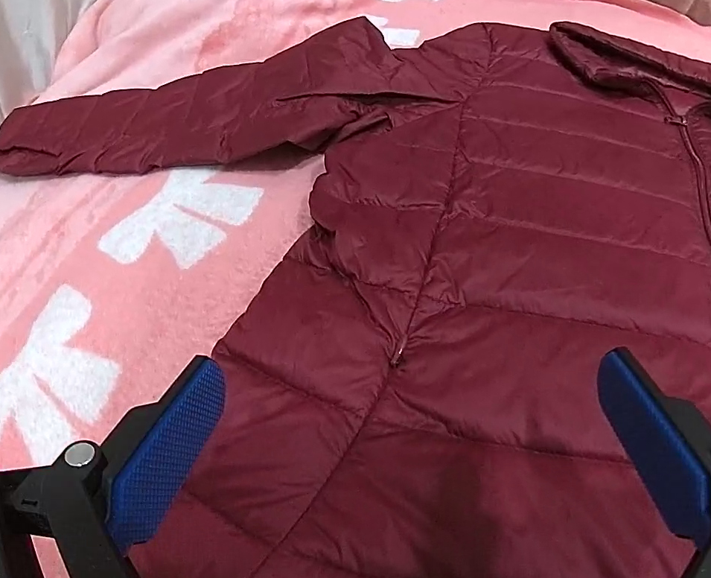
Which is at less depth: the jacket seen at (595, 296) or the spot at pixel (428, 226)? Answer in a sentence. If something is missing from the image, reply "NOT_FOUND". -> Measured from the camera, the closer of the jacket seen at (595, 296) and the spot at pixel (428, 226) is the jacket seen at (595, 296).
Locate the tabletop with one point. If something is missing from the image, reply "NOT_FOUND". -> NOT_FOUND
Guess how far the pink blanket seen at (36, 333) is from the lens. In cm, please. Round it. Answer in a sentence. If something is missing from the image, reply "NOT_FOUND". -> The pink blanket seen at (36, 333) sits 22 cm from the camera.
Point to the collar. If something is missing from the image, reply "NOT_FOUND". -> (660, 74)
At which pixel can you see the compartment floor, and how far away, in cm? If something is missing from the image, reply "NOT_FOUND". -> NOT_FOUND
